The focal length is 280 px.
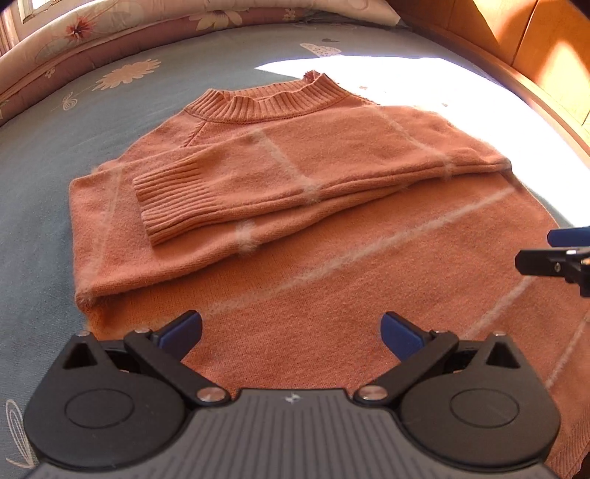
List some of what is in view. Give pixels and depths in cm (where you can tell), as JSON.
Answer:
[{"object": "orange sweater", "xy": [332, 258], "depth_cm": 19.1}, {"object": "blue bedsheet", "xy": [44, 155]}]

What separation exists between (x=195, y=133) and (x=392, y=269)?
23.1cm

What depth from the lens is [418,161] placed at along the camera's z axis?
0.737 feet

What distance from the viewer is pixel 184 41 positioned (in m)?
0.50

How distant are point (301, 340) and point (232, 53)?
0.51 m

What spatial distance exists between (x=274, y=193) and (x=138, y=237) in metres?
0.11

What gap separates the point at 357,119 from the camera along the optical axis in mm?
261

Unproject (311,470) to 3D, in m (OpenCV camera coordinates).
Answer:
(0.003, 0.038, 0.036)

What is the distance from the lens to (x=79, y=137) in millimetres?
277

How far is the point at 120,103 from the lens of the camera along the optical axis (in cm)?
32.1

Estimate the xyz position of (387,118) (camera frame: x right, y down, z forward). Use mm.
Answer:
(105, -144, 267)

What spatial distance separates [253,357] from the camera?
15.6 centimetres

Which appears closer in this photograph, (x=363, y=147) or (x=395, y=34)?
(x=363, y=147)

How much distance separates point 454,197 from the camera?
0.23m

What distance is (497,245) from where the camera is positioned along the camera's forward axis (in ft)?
0.66

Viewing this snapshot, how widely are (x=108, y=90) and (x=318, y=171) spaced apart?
1.452 feet

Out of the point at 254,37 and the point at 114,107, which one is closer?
the point at 114,107

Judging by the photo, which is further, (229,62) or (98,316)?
(229,62)
